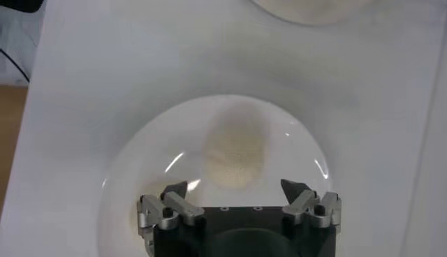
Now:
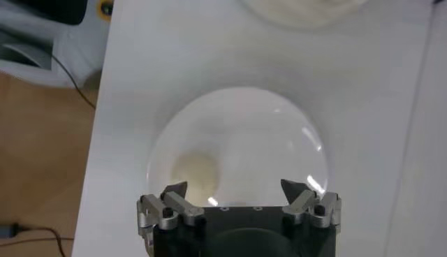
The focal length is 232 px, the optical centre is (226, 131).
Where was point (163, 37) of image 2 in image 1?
[126, 21]
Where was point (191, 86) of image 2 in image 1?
[163, 90]
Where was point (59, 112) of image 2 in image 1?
[13, 116]
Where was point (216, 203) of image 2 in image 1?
hidden
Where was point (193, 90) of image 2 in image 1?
[166, 94]
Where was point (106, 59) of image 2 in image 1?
[40, 46]
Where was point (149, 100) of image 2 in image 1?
[104, 107]
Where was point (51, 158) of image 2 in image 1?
[1, 170]
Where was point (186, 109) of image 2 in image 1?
[155, 121]
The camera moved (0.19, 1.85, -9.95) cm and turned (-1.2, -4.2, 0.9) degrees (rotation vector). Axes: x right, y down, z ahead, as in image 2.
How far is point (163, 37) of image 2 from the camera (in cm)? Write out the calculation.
In image 1: (126, 21)
Lens distortion: small
Corrected for the turn = (126, 21) rotated by (1.2, 4.2, -0.9) degrees = (143, 20)
Shift in x = 143 - 163 = -20 px
Pixels from centre = 143 - 226 = -83 px
Depth = (focal length * move right - pixels from centre * move ahead) / shift = (232 * 0.19 - (-83) * (-9.95)) / (-20) = (44.08 - 825.85) / (-20) = -781.77 / (-20) = 39.1 cm
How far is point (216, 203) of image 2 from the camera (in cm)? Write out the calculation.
In image 1: hidden, so can't triangulate
Depth: about 40.6 cm
